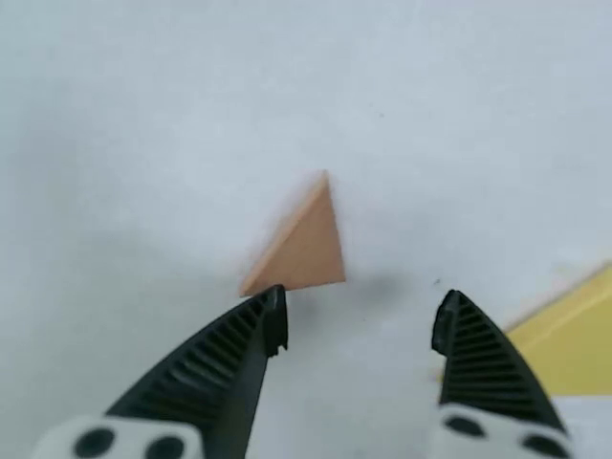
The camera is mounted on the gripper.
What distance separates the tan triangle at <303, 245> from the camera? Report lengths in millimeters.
It's 132 millimeters away.

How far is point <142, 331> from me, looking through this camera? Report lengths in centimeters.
That's 15.4 centimeters.

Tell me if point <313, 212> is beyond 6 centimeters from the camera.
yep

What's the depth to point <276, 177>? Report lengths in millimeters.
Roughly 122 millimeters.

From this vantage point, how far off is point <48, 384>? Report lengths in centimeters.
Approximately 17.1 centimeters.

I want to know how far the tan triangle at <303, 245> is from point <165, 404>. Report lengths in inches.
They're about 2.5 inches apart.

